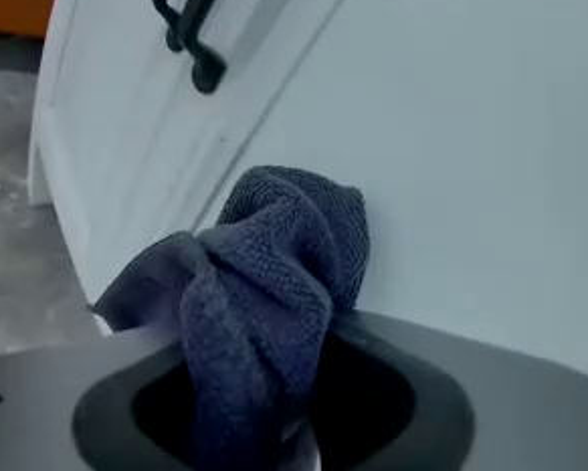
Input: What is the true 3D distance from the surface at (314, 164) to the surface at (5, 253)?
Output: 55.8 centimeters
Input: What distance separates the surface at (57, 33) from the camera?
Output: 24.8 centimeters
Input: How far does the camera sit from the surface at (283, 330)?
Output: 8.5 centimeters
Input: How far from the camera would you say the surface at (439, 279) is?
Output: 7.9 centimeters
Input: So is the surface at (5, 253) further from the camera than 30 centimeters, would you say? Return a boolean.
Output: true
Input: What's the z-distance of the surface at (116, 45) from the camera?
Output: 16.0 centimeters
